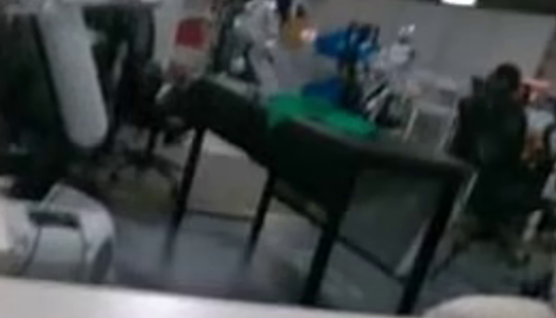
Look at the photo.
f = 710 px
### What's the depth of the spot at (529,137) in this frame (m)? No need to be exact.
Somewhere near 4.74 m.

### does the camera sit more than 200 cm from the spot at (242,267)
yes

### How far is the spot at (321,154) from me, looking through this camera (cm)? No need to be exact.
The spot at (321,154) sits about 254 cm away.

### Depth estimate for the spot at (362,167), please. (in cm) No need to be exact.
Somewhere near 244 cm.

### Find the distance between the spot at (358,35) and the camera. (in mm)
Estimated at 6923 mm.

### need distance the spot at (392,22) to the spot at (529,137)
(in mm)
Best guess: 2747 mm.

